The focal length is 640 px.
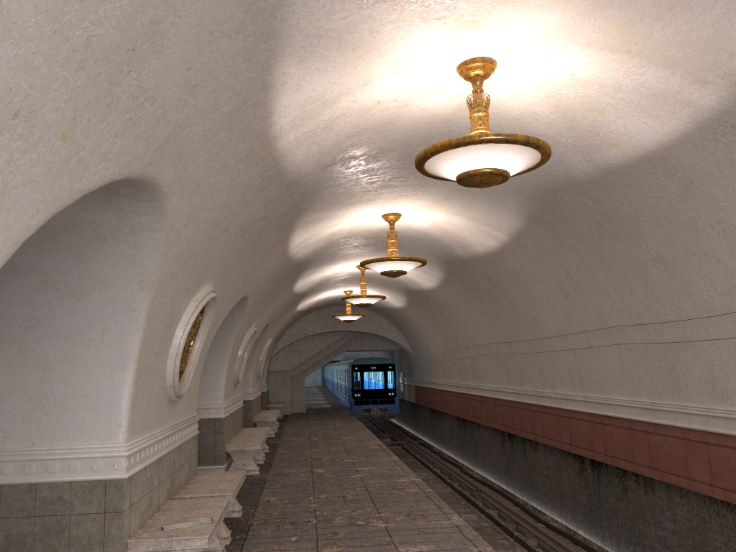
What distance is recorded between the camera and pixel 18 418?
482 centimetres

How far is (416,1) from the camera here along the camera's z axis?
3822 millimetres

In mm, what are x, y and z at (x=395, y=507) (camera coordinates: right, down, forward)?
(345, 2889, 7945)

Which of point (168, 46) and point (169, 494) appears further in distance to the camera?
point (169, 494)

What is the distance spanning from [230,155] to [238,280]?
3.78 metres

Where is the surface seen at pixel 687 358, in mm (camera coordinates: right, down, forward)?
(3479, 896, 6941)

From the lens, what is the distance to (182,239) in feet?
15.9

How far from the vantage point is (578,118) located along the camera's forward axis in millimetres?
5543

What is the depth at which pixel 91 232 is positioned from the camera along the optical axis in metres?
4.33

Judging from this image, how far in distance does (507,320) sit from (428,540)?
6.41 m

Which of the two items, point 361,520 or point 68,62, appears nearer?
point 68,62

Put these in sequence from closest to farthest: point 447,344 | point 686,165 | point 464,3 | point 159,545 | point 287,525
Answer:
point 464,3, point 159,545, point 686,165, point 287,525, point 447,344

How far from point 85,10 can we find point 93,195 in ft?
6.20

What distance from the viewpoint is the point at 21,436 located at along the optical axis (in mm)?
4804

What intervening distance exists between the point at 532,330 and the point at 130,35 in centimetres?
967

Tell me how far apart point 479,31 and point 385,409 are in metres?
25.4

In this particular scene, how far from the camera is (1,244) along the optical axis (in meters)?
2.47

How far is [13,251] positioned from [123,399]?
2.60 meters

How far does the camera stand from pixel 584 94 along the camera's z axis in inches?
202

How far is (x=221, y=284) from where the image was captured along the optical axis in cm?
726

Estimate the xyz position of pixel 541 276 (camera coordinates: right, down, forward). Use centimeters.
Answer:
(260, 1, 955)

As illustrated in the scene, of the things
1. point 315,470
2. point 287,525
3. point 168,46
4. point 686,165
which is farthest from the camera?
point 315,470
